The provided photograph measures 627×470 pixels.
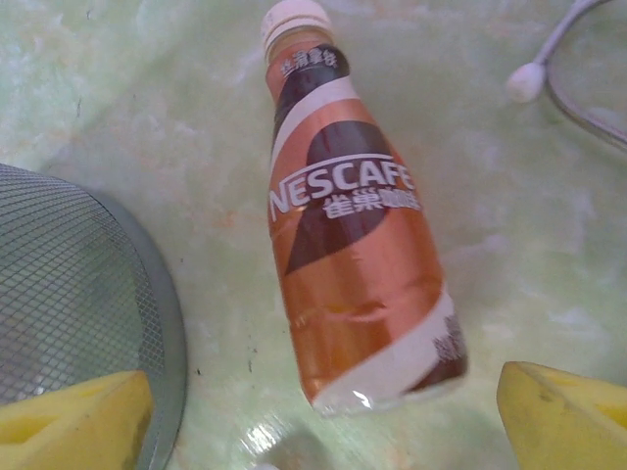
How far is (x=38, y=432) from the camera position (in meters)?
0.065

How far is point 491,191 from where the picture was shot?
0.158 metres

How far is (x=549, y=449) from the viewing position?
0.074m

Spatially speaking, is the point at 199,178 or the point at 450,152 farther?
the point at 199,178

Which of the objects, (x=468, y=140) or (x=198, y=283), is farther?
(x=198, y=283)

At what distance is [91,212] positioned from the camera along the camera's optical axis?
7.66 inches

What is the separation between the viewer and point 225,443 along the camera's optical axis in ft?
0.618

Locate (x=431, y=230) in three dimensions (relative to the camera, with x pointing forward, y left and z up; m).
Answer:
(0.165, -0.050, 0.002)

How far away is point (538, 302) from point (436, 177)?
65 millimetres

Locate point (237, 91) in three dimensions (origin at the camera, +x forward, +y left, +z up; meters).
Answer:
(0.201, 0.042, 0.076)

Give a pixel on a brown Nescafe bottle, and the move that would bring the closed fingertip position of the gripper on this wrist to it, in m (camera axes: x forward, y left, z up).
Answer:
(357, 245), offset (0.022, -0.011, 0.034)

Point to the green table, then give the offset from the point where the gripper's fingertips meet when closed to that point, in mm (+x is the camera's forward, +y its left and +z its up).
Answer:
(157, 117), offset (125, 93, 105)

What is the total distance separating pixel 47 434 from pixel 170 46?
0.701 ft

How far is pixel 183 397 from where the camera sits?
0.197 meters

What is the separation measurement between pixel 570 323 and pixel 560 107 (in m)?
0.086

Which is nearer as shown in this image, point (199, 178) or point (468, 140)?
point (468, 140)

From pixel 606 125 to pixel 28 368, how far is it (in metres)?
0.231

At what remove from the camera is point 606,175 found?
14.5 cm

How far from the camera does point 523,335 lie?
15.1cm
